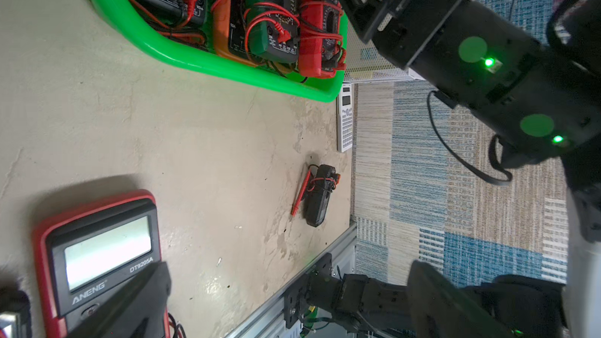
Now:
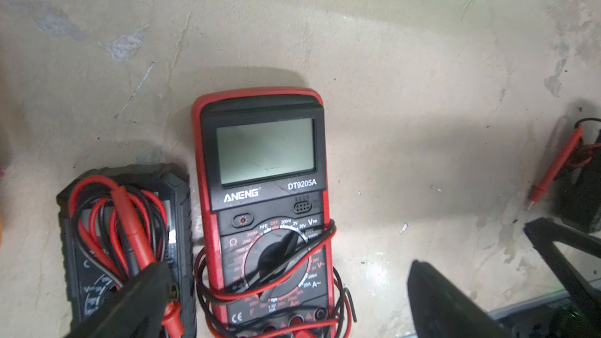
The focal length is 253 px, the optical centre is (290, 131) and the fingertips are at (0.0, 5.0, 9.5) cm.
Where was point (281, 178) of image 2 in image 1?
[124, 267]
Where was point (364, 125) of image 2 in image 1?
[187, 199]
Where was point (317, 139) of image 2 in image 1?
[152, 229]
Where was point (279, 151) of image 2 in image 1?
[120, 248]
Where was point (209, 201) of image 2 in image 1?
[56, 309]
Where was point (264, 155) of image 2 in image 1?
[107, 256]
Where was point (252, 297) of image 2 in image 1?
out of view
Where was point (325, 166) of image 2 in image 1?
[158, 245]
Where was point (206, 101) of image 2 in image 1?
[51, 228]
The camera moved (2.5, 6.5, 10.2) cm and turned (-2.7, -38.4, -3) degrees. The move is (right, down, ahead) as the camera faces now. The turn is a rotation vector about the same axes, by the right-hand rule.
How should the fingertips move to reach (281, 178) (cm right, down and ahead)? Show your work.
Match in image 1: (124, 267)
Lens distortion: small, but non-square pixels can throw off triangulation
Depth by eye: about 16.0 cm
Right of the camera: about -0.6 cm
Down from the camera: about 2.8 cm
Offset = (right, down, depth) - fingertips = (-0.6, 2.8, 16.0) - (0.0, 5.0, 9.5) = (-0.6, -2.2, 6.5) cm
Is that point where the fingertips would close? no
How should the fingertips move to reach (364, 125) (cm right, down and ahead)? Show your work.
Match in image 1: (187, 199)
Lens distortion: small, but non-square pixels can throw off triangulation
Depth by eye: about 21.3 cm
Right of the camera = (x - centre x) * depth / focal length = (364 - 290) * 21.3 / 253 = 6.2 cm
Down from the camera = (y - centre y) * depth / focal length = (125 - 131) * 21.3 / 253 = -0.5 cm
Offset = (right, down, depth) - fingertips = (6.2, -0.5, 21.3) - (0.0, 5.0, 9.5) = (6.2, -5.5, 11.8) cm
Is that point where the fingertips would close? no
